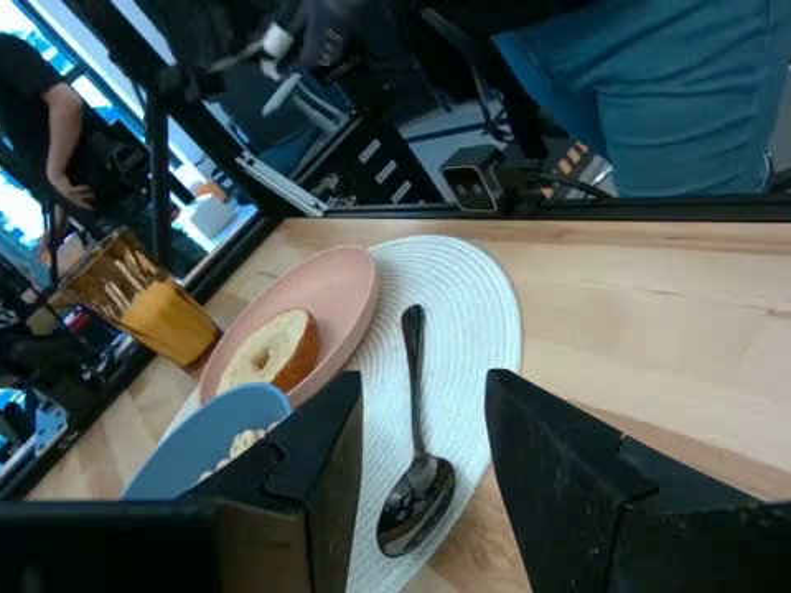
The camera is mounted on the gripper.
The lateral and vertical move bringing the gripper in line with the bowl at column 254, row 406 is 8.5 cm to the left and 11.9 cm down.
The bowl at column 254, row 406 lies ahead of the gripper tips, along the gripper axis, by 19.4 cm.
